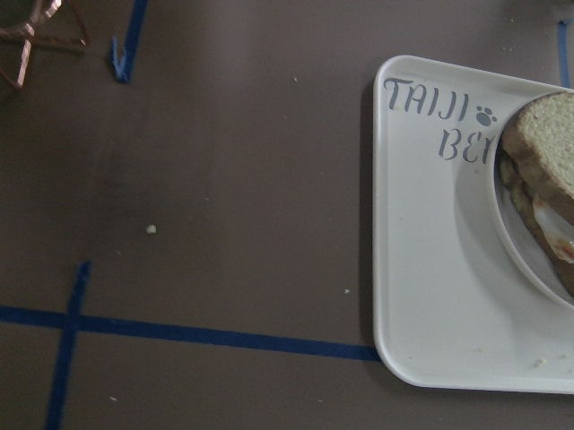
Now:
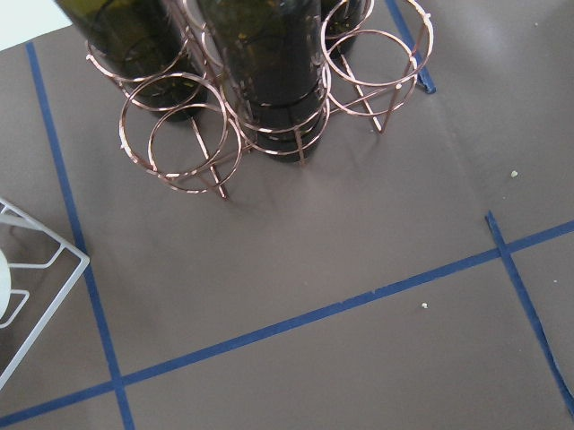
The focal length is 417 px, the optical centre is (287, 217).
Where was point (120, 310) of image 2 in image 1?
out of view
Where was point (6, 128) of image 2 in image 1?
out of view
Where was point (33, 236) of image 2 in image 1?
out of view
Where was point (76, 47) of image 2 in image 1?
out of view
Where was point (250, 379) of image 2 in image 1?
out of view
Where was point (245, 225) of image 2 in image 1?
out of view
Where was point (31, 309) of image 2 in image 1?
out of view
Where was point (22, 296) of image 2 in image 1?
out of view
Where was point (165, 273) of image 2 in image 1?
out of view
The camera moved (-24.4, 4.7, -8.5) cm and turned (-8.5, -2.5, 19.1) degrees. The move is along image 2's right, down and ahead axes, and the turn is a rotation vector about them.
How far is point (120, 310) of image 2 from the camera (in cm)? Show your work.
In image 1: out of view, so can't triangulate
Depth ≈ 41.8 cm
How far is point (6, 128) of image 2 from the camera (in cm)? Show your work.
In image 1: out of view, so can't triangulate
Depth ≈ 45.5 cm
